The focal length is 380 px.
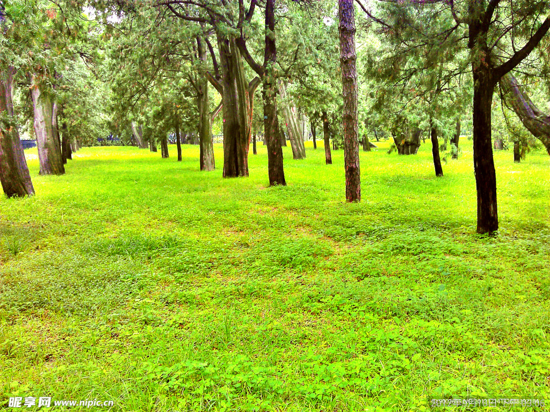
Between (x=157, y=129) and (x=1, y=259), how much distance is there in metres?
24.7

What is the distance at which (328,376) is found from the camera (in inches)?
133

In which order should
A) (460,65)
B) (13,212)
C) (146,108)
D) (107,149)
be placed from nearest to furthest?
(460,65)
(13,212)
(146,108)
(107,149)

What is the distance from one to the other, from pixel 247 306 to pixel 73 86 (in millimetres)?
20156

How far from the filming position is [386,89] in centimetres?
1075

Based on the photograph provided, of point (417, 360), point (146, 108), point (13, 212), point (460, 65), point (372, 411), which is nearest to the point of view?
point (372, 411)

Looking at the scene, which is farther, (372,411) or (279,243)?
(279,243)

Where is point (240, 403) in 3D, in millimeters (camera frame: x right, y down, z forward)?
(-283, 1639, 3141)

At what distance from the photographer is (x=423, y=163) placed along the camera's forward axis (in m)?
21.5

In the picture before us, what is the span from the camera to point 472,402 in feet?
9.71

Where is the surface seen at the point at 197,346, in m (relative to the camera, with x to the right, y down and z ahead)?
(-0.80, 1.47, 3.95)

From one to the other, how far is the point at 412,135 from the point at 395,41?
56.1 ft

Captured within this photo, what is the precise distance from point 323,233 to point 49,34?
7683 millimetres

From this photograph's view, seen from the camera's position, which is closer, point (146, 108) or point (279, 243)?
point (279, 243)

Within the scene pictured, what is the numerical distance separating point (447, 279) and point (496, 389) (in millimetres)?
2347

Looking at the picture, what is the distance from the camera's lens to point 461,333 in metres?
3.96

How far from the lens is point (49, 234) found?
333 inches

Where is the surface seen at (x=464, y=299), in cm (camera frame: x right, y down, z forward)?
(233, 115, 463)

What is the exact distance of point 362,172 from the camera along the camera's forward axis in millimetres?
18125

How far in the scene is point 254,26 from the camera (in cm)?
1388

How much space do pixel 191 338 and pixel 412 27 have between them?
848 centimetres

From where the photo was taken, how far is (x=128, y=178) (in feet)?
62.1

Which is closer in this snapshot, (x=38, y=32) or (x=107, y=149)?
(x=38, y=32)
